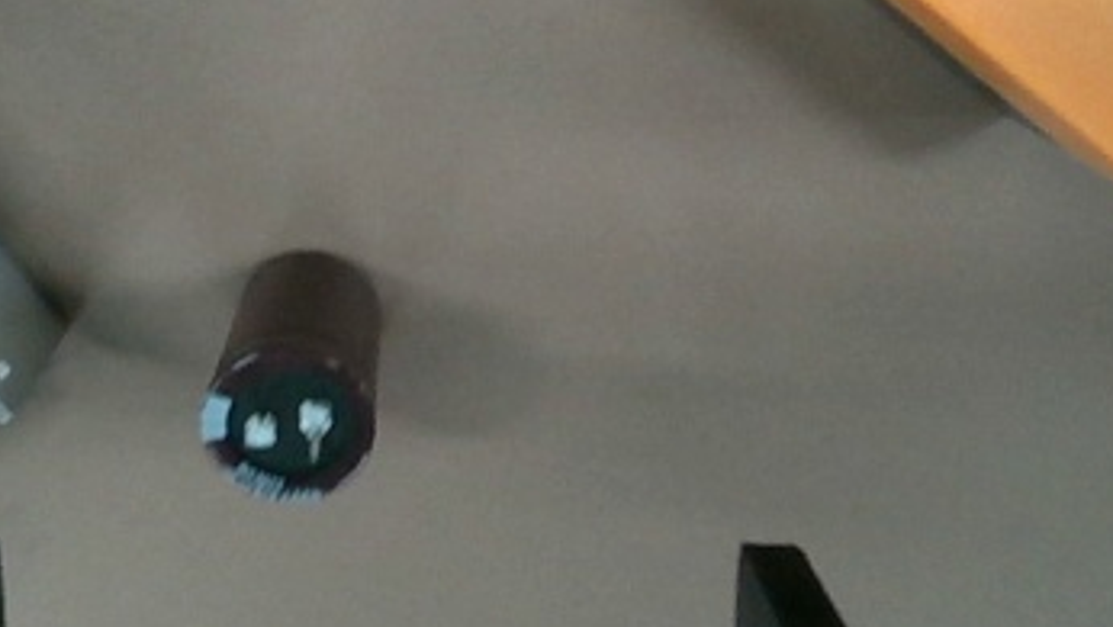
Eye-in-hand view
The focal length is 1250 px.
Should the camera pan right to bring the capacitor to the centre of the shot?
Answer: no
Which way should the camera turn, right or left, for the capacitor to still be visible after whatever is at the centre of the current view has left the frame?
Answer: left
